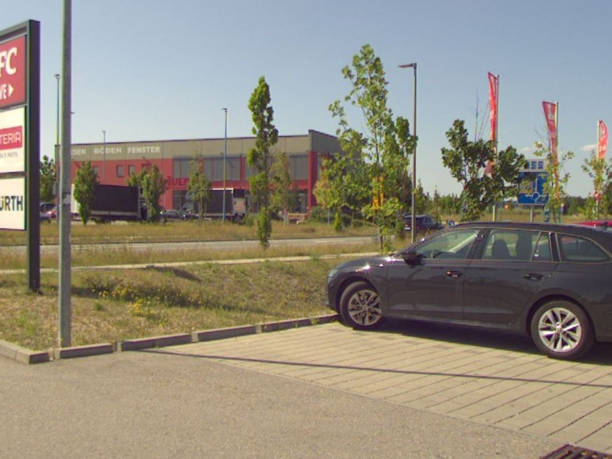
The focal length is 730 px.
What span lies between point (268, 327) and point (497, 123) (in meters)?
17.3

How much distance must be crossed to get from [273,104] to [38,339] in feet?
66.7

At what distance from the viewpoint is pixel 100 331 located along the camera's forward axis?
8903 mm

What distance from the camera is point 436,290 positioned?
913 cm

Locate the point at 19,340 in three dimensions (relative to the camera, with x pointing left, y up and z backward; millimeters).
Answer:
(3252, -1211, -8160)

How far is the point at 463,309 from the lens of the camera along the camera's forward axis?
8.94 metres

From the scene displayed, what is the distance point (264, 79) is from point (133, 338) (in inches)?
804

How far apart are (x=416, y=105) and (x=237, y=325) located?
2068 cm

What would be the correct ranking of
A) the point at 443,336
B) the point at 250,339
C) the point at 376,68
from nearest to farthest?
the point at 250,339 < the point at 443,336 < the point at 376,68

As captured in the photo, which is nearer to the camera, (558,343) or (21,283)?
(558,343)

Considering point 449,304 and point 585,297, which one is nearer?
point 585,297

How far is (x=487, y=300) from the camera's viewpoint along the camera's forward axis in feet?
28.7

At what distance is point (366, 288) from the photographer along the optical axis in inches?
388

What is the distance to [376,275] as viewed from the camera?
9.68 metres

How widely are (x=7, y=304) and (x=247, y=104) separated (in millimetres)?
17847

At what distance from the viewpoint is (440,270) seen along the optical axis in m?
9.17

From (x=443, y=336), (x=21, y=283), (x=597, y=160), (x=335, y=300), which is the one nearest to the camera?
(x=443, y=336)

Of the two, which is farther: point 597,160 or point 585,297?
point 597,160

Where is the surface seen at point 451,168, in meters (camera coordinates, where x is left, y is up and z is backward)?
(-4.42, 1.78, -22.56)

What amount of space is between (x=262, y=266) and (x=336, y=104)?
16.7 ft

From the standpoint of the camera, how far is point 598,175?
3477 centimetres

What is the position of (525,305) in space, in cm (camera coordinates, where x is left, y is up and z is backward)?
(-246, -82, -843)

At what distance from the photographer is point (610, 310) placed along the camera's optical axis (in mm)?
7909
